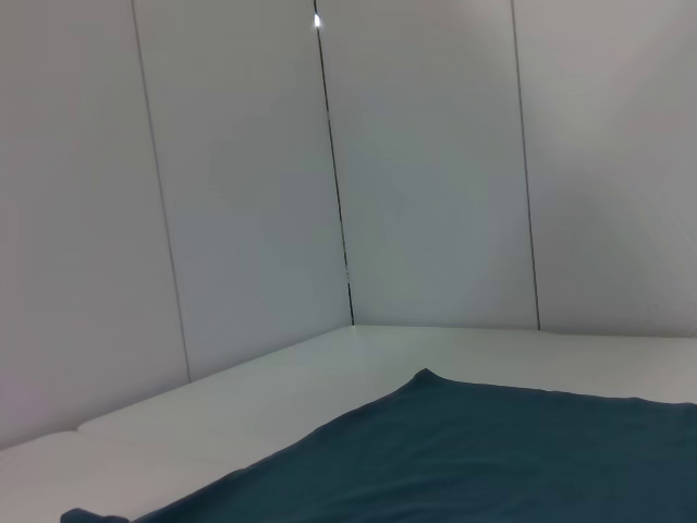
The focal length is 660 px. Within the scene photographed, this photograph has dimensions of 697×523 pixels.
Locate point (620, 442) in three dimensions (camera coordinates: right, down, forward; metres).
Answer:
(0.235, 0.158, 0.590)

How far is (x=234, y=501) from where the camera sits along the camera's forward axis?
56.6cm

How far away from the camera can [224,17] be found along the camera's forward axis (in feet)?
3.66

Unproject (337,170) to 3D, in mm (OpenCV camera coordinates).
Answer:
(-35, -184, 1298)

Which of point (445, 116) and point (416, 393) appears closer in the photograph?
point (416, 393)

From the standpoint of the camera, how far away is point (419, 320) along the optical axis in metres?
1.22

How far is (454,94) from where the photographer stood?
1.10 m

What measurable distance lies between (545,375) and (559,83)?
44.5 cm

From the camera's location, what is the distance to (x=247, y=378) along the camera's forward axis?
999mm

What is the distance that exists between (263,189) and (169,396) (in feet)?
1.30

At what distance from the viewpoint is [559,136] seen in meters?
1.00

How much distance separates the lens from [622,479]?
52.0cm

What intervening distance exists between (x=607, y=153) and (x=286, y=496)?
679 millimetres

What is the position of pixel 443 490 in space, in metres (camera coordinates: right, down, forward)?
(0.072, 0.184, 0.538)

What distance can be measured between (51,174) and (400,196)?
0.58 metres

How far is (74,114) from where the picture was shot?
0.92 m

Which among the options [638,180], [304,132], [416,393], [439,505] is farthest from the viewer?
[304,132]

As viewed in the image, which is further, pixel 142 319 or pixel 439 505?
pixel 142 319

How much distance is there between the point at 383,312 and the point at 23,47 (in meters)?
0.74

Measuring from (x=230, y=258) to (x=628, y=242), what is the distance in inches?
24.49

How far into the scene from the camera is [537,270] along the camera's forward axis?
3.466ft

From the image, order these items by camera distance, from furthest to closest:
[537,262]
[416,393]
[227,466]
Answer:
[537,262] > [416,393] > [227,466]
